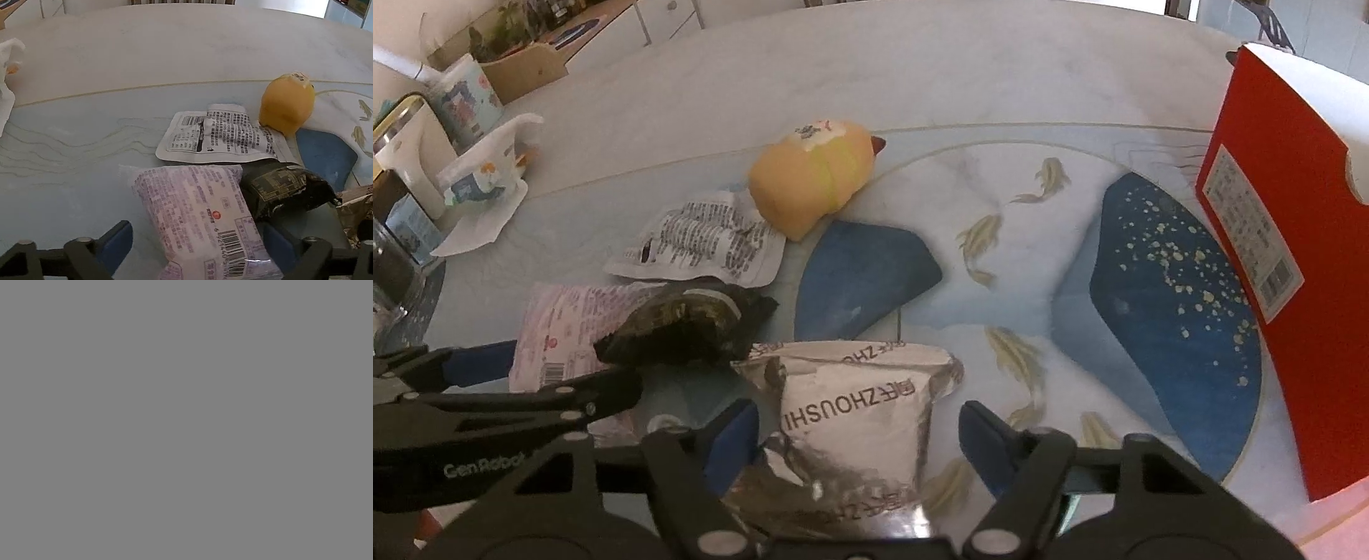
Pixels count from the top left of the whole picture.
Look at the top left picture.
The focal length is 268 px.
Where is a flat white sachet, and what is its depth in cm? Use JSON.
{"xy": [219, 138], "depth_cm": 21.5}
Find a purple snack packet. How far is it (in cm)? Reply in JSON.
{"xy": [201, 220], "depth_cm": 13.4}
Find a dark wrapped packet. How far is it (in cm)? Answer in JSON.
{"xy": [283, 191], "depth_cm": 15.8}
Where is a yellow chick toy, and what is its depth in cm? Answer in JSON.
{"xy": [288, 106], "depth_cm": 22.0}
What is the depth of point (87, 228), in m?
0.17
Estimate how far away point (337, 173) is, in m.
0.22
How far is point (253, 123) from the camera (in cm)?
23.8
